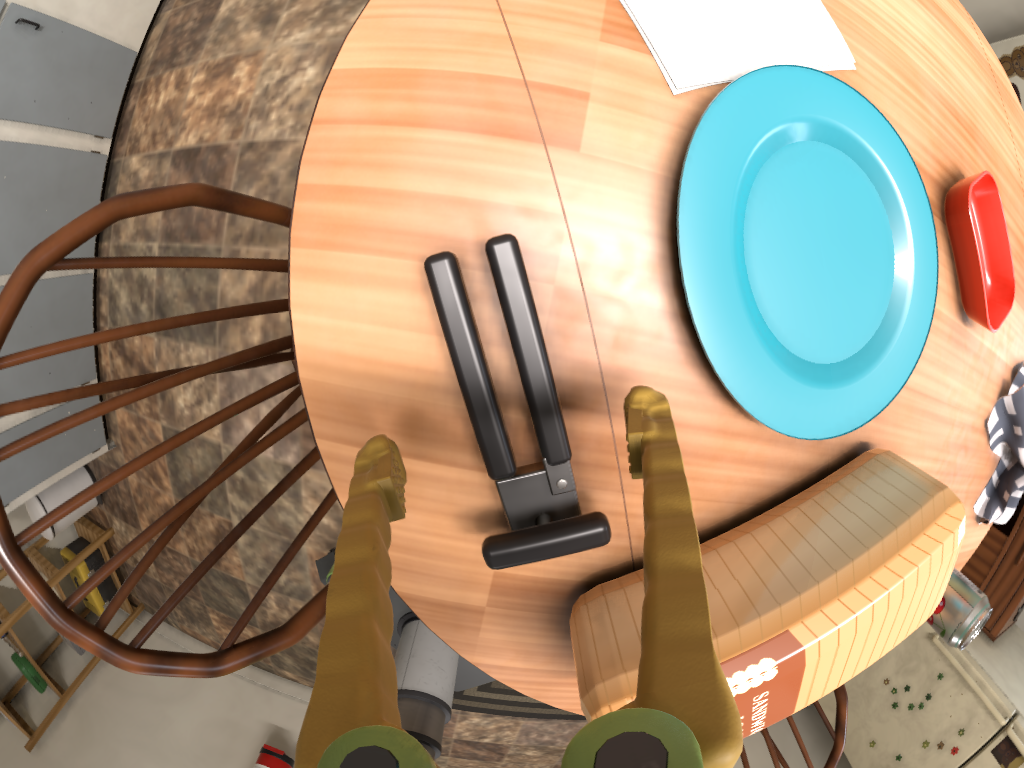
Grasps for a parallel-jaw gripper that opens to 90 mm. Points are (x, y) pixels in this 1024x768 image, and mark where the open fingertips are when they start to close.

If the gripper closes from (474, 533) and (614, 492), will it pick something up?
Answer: Yes

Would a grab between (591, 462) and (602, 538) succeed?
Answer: Yes

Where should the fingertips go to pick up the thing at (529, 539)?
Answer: [[470, 503], [612, 525]]

